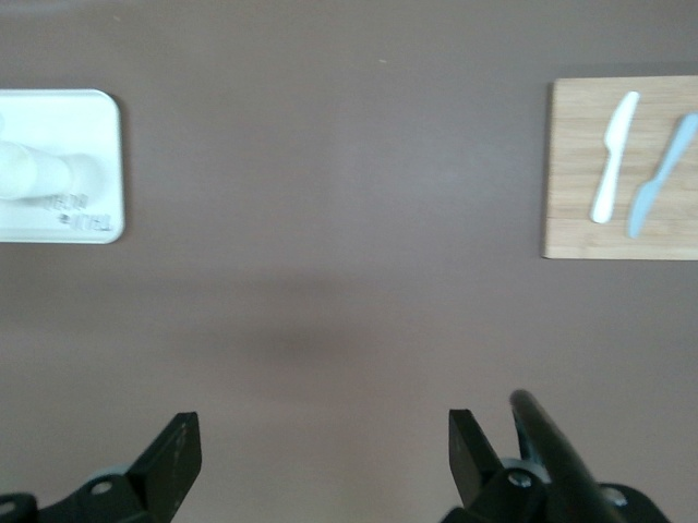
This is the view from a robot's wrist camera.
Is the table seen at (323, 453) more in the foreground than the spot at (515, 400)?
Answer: no
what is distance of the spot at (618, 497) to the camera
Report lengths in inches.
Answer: 3.7 inches
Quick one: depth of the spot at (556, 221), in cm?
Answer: 56.9 centimetres
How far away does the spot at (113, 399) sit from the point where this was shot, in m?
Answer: 0.662 metres
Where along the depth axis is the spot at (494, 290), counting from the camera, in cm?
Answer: 59.9 centimetres
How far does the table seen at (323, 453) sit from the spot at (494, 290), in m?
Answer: 0.357 metres
